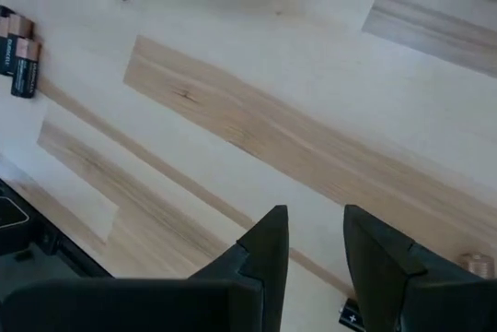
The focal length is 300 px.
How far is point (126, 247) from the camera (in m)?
0.233
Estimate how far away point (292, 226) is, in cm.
18.2
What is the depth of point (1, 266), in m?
0.286
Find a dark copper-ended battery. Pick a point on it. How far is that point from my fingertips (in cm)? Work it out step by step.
Where the fingertips would meet: at (314, 220), depth ~ 10.9 cm
Dark copper-ended battery: at (25, 81), depth ~ 25.5 cm
Forward = object depth - fingertip depth = 25.5 - 10.9 = 14.6 cm
Right of the fingertips ~ -23.4 cm
Down from the fingertips ~ -9.4 cm
Distance = sqrt(forward**2 + right**2 + down**2) = sqrt(14.6**2 + (-23.4)**2 + (-9.4)**2) = 29.1 cm
